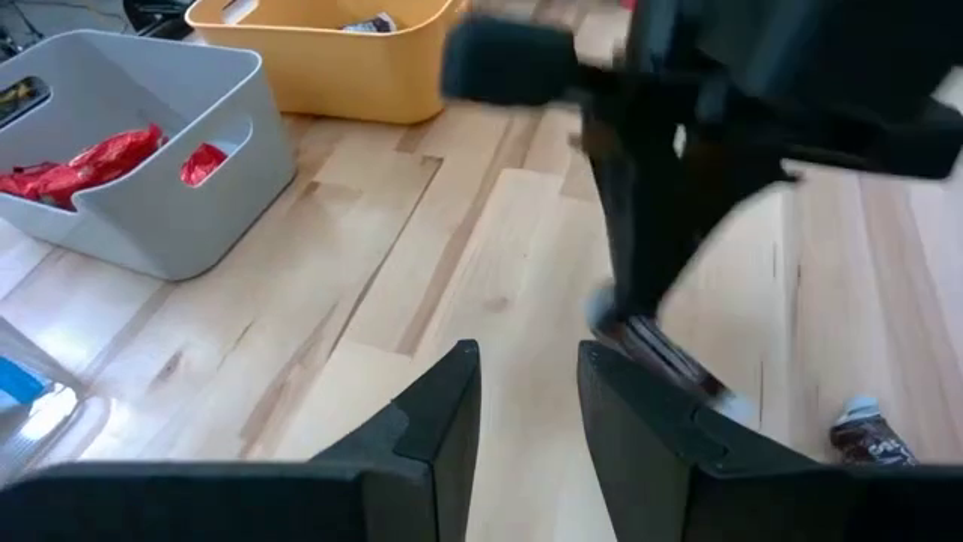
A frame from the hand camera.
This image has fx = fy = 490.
Q: How far must you still advance to be level with the white bin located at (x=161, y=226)?
1. 16.1 cm
2. 7.4 cm
A: 1
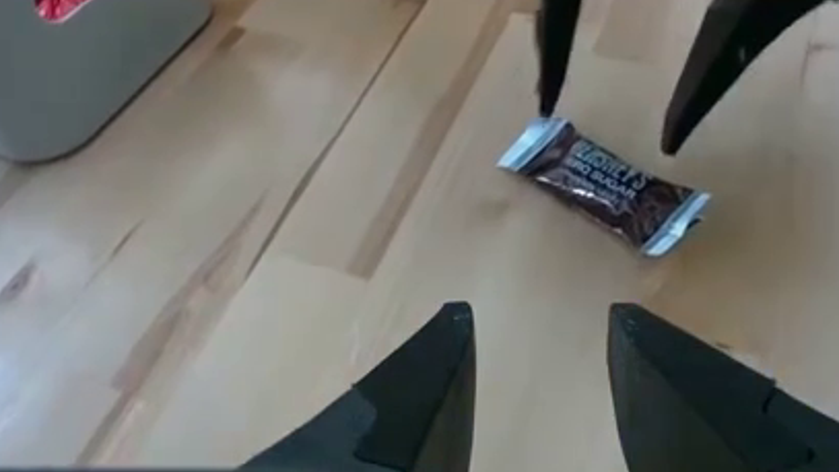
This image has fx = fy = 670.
Q: How far must you still advance to be level with the white bin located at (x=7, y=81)?
1. 7.6 cm
2. 30.9 cm
3. 62.4 cm
4. 15.3 cm
A: 4
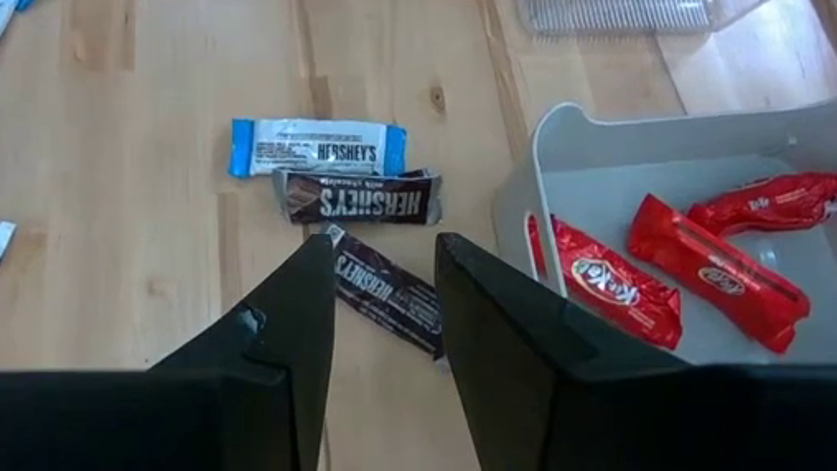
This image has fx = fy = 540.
Q: How far must you still advance to be level with the red wrapper located at (x=720, y=274)?
1. 25.2 cm
2. 12.5 cm
A: 2
